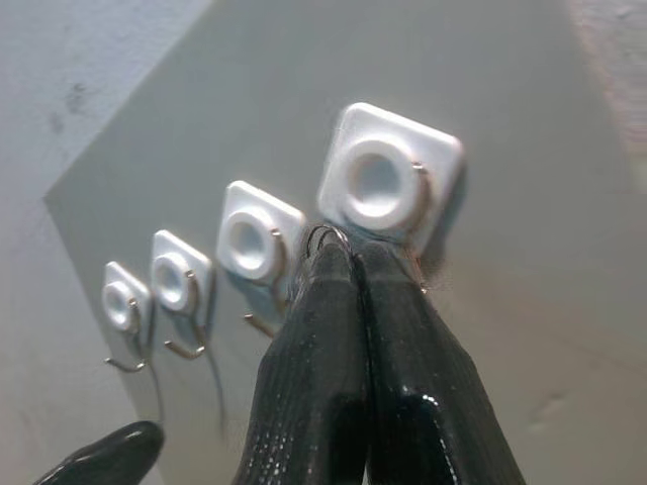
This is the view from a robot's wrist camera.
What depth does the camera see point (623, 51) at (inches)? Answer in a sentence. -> Seen from the camera, point (623, 51) lies at a depth of 3.6 inches.
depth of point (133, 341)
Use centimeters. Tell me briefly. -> The depth of point (133, 341) is 24.9 centimeters.
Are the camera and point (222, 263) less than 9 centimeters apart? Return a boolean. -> False
